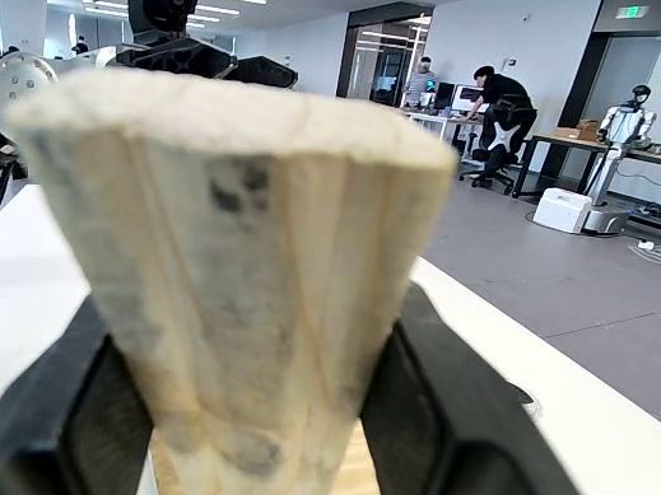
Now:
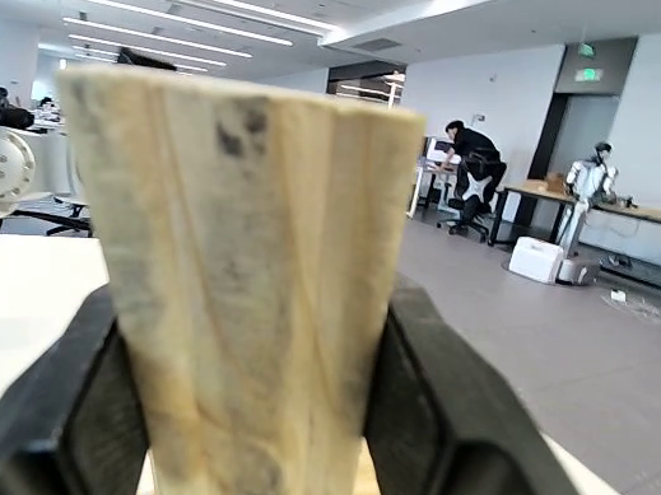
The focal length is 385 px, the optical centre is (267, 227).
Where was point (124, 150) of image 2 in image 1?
moved
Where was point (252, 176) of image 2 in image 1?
moved
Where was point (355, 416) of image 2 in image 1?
on the gripper
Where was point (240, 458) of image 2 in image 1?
moved
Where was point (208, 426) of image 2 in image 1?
moved
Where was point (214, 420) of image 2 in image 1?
moved
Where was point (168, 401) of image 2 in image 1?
moved
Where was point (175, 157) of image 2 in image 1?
moved
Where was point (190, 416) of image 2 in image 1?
moved
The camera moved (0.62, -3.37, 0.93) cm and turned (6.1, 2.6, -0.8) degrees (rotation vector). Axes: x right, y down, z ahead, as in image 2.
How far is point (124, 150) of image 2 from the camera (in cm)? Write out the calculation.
Same point in image 1: it moved, so can't triangulate
Estimated depth ≈ 5.5 cm
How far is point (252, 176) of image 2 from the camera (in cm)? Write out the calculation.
Same point in image 1: it moved, so can't triangulate
Estimated depth ≈ 5.7 cm
